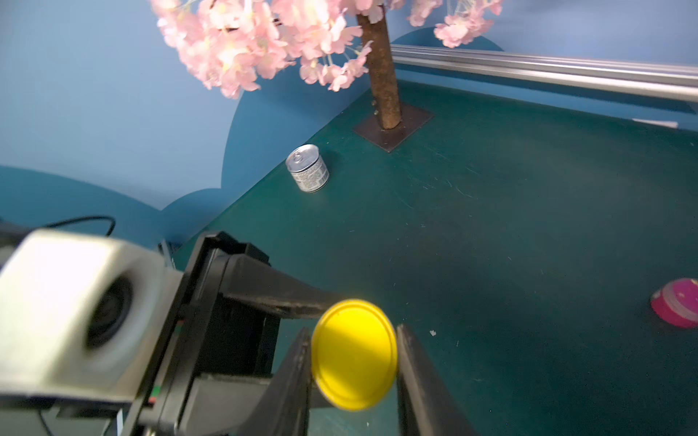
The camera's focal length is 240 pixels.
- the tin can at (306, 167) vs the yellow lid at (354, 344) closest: yellow lid
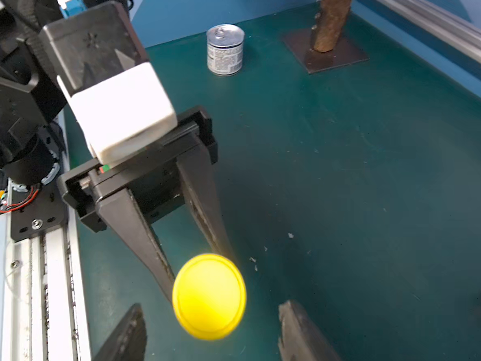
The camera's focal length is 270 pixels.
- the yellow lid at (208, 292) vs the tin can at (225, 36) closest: yellow lid
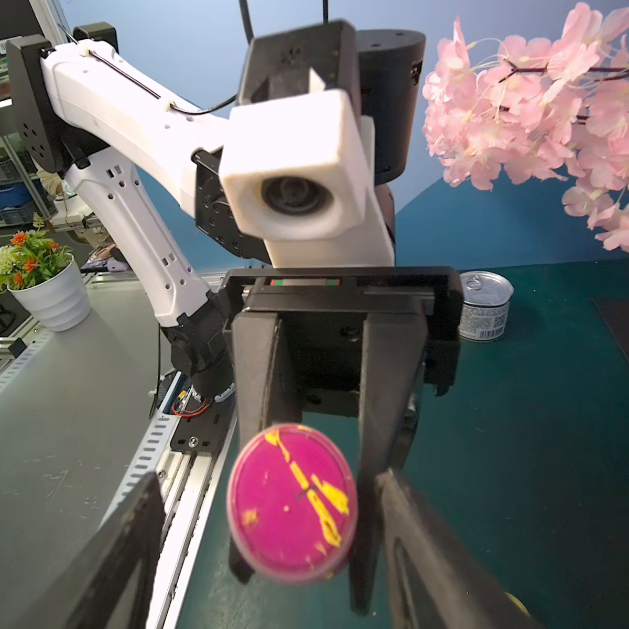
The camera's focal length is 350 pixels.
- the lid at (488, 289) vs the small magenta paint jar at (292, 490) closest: small magenta paint jar
